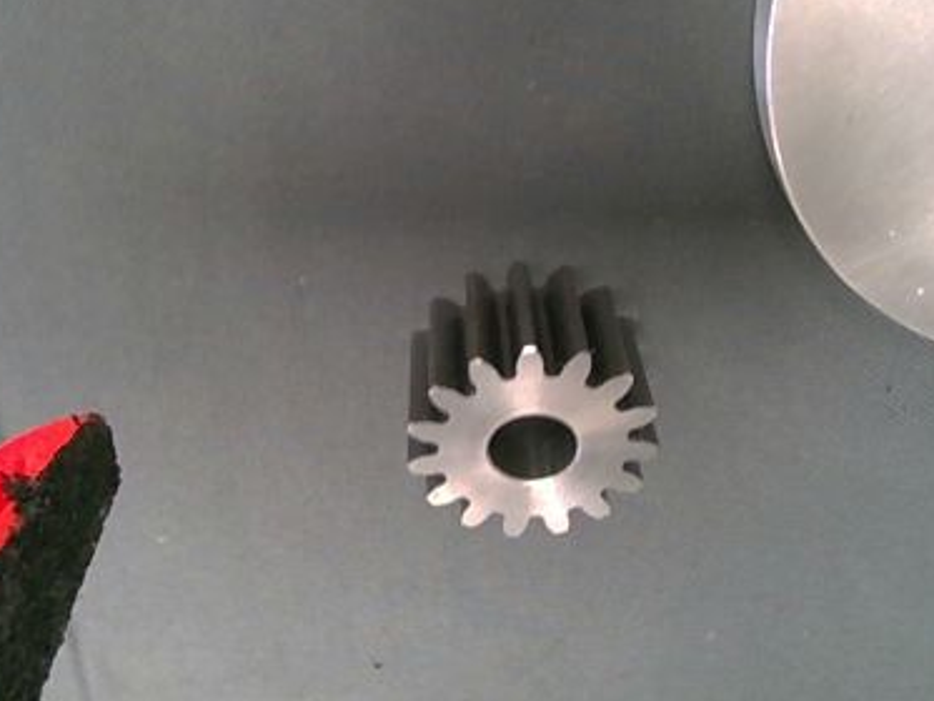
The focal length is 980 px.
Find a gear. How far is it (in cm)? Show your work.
Location: (529, 394)
Edges: (411, 400), (652, 400)
Size in the image = 652 - 411 = 241 px
Physical size: about 3.9 cm
Depth = focal length * physical size / size in the image = 980 * 3.9 / 241 = 15.9 cm
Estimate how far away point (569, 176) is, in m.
0.162
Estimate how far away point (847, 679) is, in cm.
23.3
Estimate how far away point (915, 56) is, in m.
0.145
